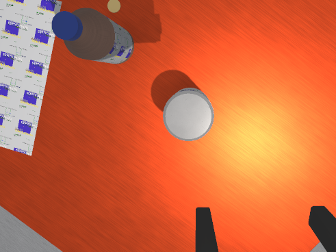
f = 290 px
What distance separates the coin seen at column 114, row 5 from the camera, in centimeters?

approx. 49.6 cm

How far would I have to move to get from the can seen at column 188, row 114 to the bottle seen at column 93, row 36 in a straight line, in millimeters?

approx. 165 mm

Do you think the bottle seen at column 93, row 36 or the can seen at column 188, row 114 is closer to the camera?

the bottle

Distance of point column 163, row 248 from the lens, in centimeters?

approx. 56.9 cm

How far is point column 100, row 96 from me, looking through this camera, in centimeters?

approx. 52.8 cm

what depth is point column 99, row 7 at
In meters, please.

approx. 0.501 m

